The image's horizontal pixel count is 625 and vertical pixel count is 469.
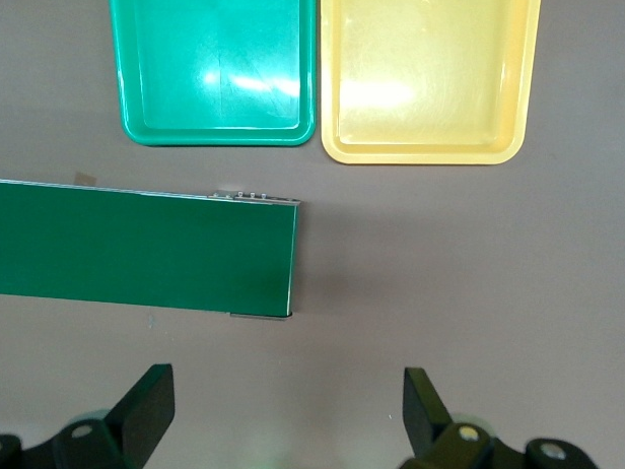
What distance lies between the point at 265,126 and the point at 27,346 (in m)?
0.51

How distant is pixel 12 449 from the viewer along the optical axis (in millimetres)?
103

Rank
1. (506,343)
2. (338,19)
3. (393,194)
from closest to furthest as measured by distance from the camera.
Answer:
(338,19) → (393,194) → (506,343)

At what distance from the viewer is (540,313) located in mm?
587

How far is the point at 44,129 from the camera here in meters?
0.54

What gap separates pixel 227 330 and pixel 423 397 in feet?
1.70

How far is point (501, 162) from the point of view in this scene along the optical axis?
21.10 inches

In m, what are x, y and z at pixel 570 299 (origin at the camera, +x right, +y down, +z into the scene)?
(0.389, 0.099, 0.581)

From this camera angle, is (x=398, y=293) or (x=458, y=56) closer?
(x=458, y=56)

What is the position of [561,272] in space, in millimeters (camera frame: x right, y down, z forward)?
(369, 56, 571)

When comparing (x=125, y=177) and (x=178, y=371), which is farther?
(x=178, y=371)

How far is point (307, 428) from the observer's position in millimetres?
642

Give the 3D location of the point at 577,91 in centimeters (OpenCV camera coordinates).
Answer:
(35.3, -19.0, 51.3)

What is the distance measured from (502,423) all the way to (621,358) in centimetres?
21.0

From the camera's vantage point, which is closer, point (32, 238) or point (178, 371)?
point (32, 238)

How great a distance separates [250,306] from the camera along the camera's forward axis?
51.7 centimetres

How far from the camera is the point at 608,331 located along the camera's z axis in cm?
59.2

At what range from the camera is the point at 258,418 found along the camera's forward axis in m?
0.64

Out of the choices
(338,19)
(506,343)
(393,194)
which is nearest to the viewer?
(338,19)

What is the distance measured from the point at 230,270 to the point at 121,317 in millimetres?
226

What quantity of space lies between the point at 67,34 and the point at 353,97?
1.250 ft

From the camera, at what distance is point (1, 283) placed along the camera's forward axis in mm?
510

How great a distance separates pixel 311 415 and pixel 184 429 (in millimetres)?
214
